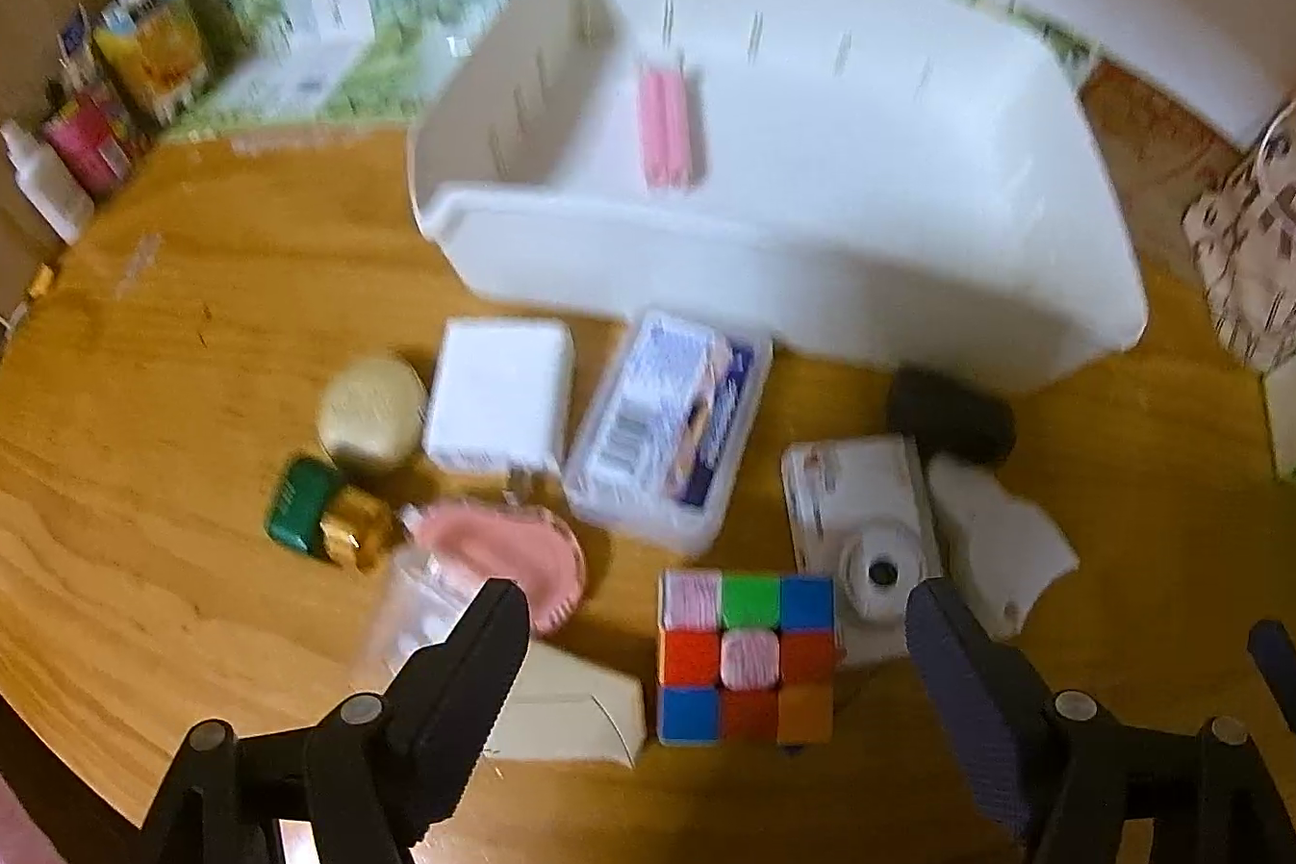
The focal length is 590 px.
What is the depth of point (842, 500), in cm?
22.6
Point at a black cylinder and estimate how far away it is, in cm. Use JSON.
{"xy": [951, 412], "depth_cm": 24.2}
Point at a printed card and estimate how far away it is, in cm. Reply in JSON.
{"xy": [667, 427], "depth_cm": 21.4}
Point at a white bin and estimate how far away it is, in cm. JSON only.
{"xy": [805, 269], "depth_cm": 20.0}
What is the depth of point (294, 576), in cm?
20.5
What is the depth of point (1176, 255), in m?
0.35
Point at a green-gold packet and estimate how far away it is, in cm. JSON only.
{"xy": [326, 513], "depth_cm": 18.6}
